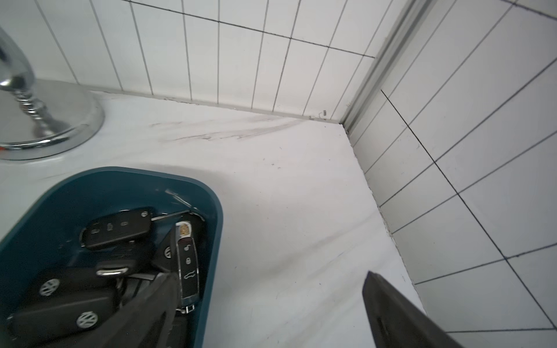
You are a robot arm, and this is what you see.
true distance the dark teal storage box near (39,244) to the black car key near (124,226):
6.3 cm.
